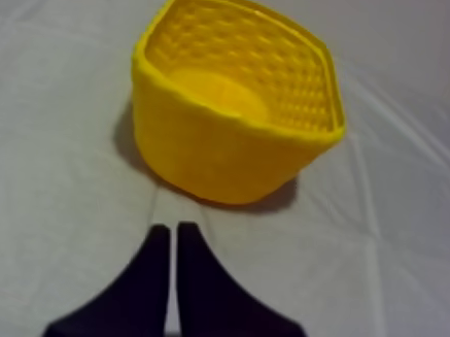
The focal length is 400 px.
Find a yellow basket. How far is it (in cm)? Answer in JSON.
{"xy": [237, 135], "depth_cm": 27.2}
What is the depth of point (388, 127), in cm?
53.6
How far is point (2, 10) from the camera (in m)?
0.461
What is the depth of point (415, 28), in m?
0.593
